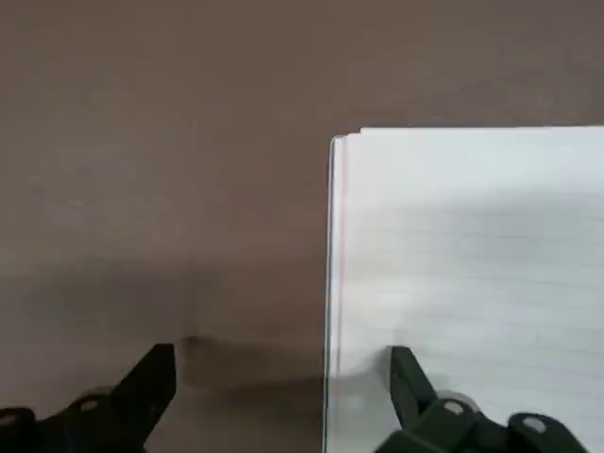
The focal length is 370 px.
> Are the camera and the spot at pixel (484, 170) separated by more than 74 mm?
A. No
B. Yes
B. Yes
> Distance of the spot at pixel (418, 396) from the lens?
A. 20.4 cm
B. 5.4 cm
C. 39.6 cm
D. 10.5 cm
D. 10.5 cm
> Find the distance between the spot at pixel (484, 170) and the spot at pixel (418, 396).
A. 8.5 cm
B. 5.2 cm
A. 8.5 cm
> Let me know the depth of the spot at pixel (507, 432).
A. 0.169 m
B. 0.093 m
B. 0.093 m
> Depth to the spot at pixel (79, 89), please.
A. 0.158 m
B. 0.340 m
A. 0.158 m
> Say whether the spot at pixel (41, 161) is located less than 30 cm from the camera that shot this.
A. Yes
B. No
A. Yes
